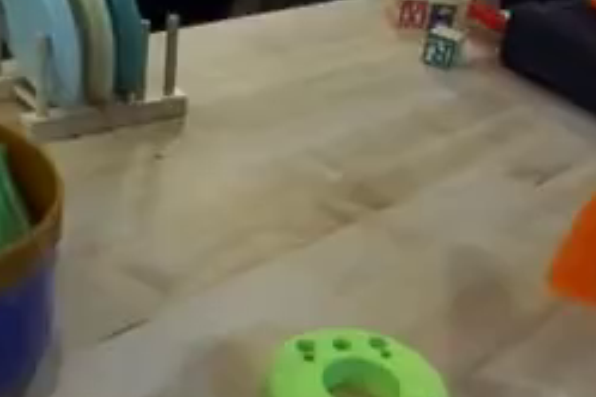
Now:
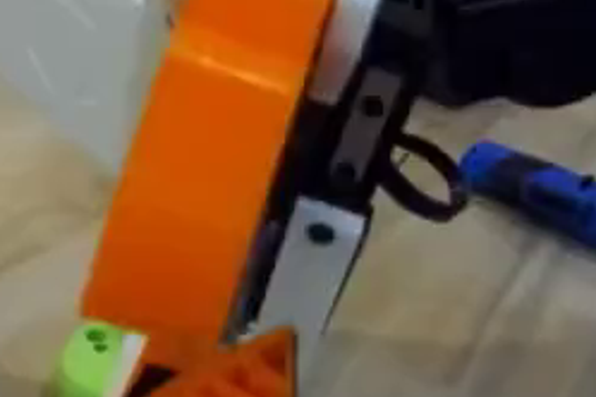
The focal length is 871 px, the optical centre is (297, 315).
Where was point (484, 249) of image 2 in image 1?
out of view
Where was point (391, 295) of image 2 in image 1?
out of view
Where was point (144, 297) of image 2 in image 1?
moved
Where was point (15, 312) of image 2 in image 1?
[234, 316]
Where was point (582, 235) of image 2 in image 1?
out of view
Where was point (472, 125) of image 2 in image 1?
out of view
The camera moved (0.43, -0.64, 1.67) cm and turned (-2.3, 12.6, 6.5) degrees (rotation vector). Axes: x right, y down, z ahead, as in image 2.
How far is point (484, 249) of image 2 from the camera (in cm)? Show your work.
Same point in image 1: out of view, so can't triangulate
Estimated depth ≈ 58.7 cm
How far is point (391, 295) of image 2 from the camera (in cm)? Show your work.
Same point in image 1: out of view, so can't triangulate
Estimated depth ≈ 51.8 cm
